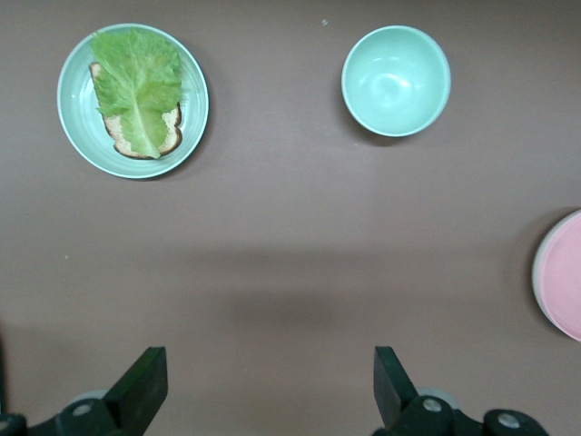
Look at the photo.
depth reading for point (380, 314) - 0.52 m
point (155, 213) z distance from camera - 0.50 m
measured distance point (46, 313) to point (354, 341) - 0.46 m
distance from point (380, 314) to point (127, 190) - 0.41 m
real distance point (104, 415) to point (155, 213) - 0.43 m
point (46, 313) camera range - 0.51 m
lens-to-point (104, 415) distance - 0.10 m
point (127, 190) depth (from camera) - 0.50 m
